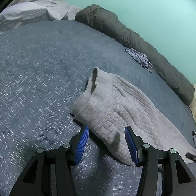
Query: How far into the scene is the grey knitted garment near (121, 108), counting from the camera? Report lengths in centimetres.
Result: Depth: 16.3 cm.
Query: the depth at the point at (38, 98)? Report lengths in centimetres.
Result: Approximately 13.7 cm.
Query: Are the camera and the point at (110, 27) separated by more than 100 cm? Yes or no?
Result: no
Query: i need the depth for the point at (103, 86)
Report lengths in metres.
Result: 0.179 m.
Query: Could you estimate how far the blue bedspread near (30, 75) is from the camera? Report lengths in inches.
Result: Approximately 6.0 in.
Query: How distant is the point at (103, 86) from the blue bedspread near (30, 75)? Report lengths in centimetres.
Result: Roughly 15.7 cm in a straight line.
